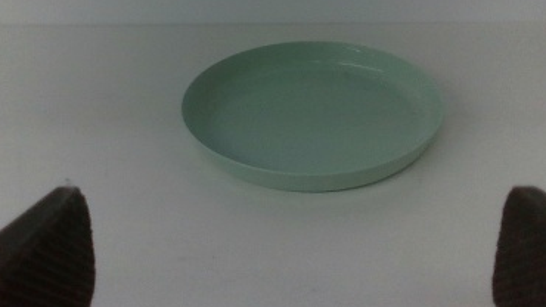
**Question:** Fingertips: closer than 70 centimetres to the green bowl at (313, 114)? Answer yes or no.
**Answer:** yes

